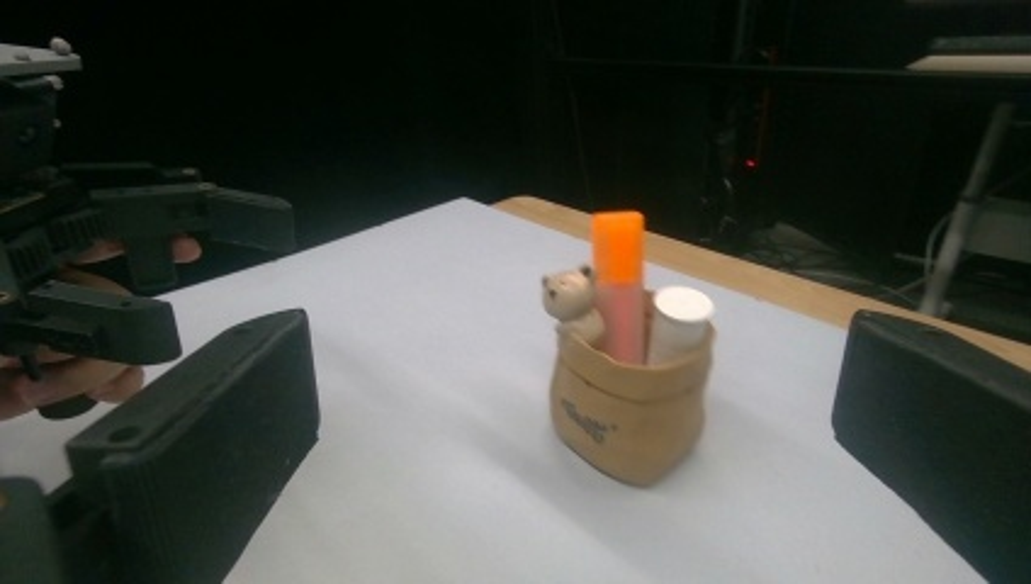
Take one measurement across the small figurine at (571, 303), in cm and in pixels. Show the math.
Real size ≈ 3.1 cm
Opposite edges: (565, 272), (577, 334)
Size in pixels = sqrt((577 - 565)^2 + (334 - 272)^2) = 63 px
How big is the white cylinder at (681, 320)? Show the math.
Real size ≈ 3.2 cm
Opposite edges: (678, 356), (684, 288)
Size in pixels = sqrt((684 - 678)^2 + (356 - 288)^2) = 68 px
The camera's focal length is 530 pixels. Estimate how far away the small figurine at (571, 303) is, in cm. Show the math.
Depth = focal length * real size / size in pixels = 530 * 3.1 / 63 = 26.1 cm
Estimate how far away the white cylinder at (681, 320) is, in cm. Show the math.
Depth = focal length * real size / size in pixels = 530 * 3.2 / 68 = 24.9 cm
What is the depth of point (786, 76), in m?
1.002
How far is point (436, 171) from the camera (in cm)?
122.3
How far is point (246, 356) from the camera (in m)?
0.070
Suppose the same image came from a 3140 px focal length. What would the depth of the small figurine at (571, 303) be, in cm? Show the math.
Depth = focal length * real size / size in pixels = 3140 * 3.1 / 63 = 154.5 cm
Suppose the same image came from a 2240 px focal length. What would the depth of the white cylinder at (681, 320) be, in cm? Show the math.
Depth = focal length * real size / size in pixels = 2240 * 3.2 / 68 = 105.4 cm
